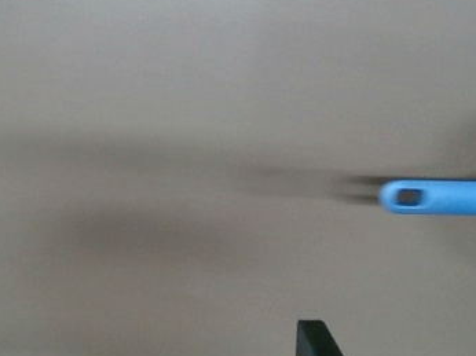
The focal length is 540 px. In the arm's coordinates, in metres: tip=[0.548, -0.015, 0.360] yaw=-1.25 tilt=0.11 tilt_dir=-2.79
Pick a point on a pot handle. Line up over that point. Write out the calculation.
Pot handle: at (460, 194)
Spot straight below the gripper: (163, 119)
Gap right in the picture ≈ 0.248 m
Gap up in the picture ≈ -0.051 m
Picture right, in the arm's axes = (cos(yaw), sin(yaw)) = (cos(-1.25), sin(-1.25)) = (0.315, -0.949)
Picture up, in the arm's axes = (-sin(yaw), cos(yaw)) = (0.949, 0.315)
Move = gap right × picture right + gap up × picture up = 0.248 × (0.315, -0.949) + (-0.051) × (0.949, 0.315) = (0.030, -0.251) m
Target = tip + move = (0.548, -0.015) + (0.030, -0.251) = (0.578, -0.266) m
Length of the move = √(0.030² + (-0.251)²) = 0.253 m
Lined up before the move (within 0.02 m)? 0.253 ≥ 0.02, so no
